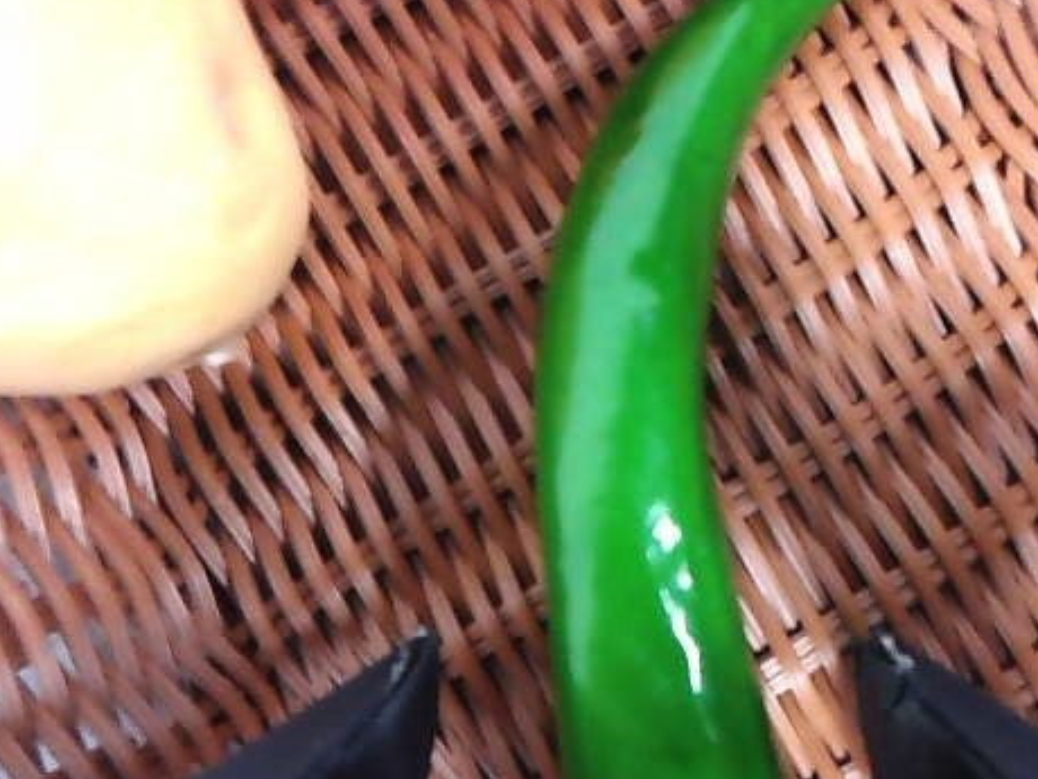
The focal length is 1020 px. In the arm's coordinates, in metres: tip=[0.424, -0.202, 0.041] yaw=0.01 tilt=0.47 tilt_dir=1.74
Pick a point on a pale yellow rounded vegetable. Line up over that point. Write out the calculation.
Pale yellow rounded vegetable: pixel (84, 152)
Where the gripper would land: (650, 664)
Offset right in the image ≈ -0.055 m
Offset up in the image ≈ 0.056 m
Image right, in the arm's axes = (cos(yaw), sin(yaw)) = (cos(0.01), sin(0.01)) = (1.000, 0.010)
Image up, in the arm's axes = (-sin(yaw), cos(yaw)) = (-0.010, 1.000)
Move = offset right × image right + offset up × image up = -0.055 × (1.000, 0.010) + 0.056 × (-0.010, 1.000) = (-0.056, 0.055) m
New position = tip + move = (0.424, -0.202) + (-0.056, 0.055) = (0.368, -0.147) m
Length of the move = √((-0.056)² + 0.055²) = 0.078 m
Lined up before the move (within 0.02 m)? 0.078 ≥ 0.02, so no
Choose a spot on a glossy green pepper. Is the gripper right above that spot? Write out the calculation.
Glossy green pepper: pixel (644, 522)
Where the gripper would land: (650, 664)
Offset right in the image ≈ 0.000 m
Offset up in the image ≈ 0.018 m
Image right, in the arm's axes = (cos(yaw), sin(yaw)) = (cos(0.01), sin(0.01)) = (1.000, 0.010)
Image up, in the arm's axes = (-sin(yaw), cos(yaw)) = (-0.010, 1.000)
Move = offset right × image right + offset up × image up = 0.000 × (1.000, 0.010) + 0.018 × (-0.010, 1.000) = (0.000, 0.018) m
New position = tip + move = (0.424, -0.202) + (0.000, 0.018) = (0.424, -0.184) m
Length of the move = √(0.000² + 0.018²) = 0.018 m
Lined up (within 0.02 m)? 0.018 < 0.02, so yes
